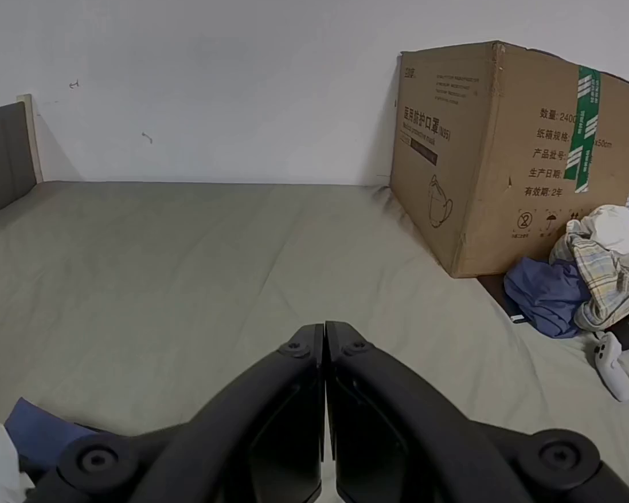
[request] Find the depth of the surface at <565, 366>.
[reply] Approximately 42.9 cm.
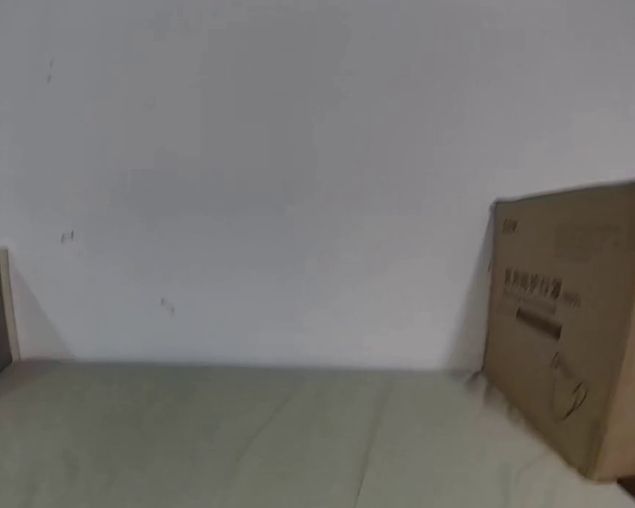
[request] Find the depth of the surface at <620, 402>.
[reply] Approximately 51.6 cm.
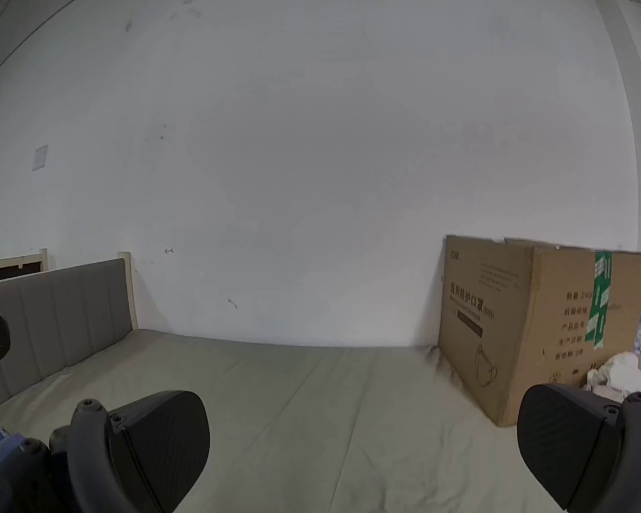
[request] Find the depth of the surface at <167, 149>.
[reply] Approximately 118.0 cm.
